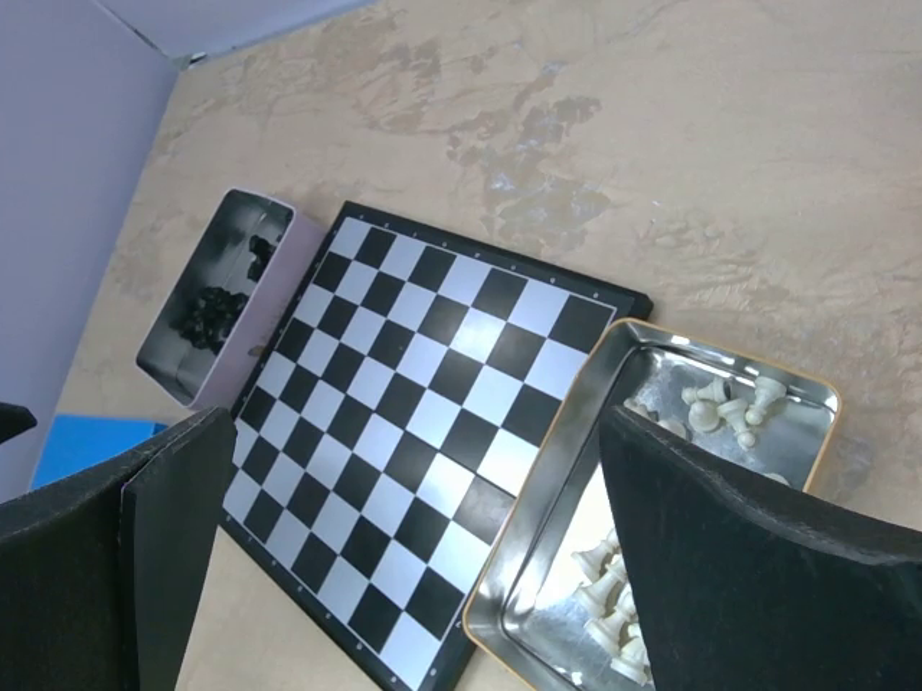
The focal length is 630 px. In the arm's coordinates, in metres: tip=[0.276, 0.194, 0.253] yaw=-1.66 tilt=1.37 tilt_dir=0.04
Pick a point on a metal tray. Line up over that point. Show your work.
Metal tray: pixel (525, 619)
Going straight down, the gripper lands at: (661, 540)
Offset right in the image ≈ -0.082 m
Offset up in the image ≈ -0.035 m
Image right, in the arm's axes = (cos(yaw), sin(yaw)) = (cos(-1.66), sin(-1.66)) = (-0.089, -0.996)
Image up, in the arm's axes = (-sin(yaw), cos(yaw)) = (0.996, -0.089)
Move = offset right · image right + offset up · image up = -0.082 · (-0.089, -0.996) + (-0.035) · (0.996, -0.089) = (-0.028, 0.085) m
Target = tip + move = (0.276, 0.194) + (-0.028, 0.085) = (0.248, 0.279) m
Length of the move = √((-0.028)² + 0.085²) = 0.089 m
Lined up to begin with (within 0.02 m)? 0.089 ≥ 0.02, so no
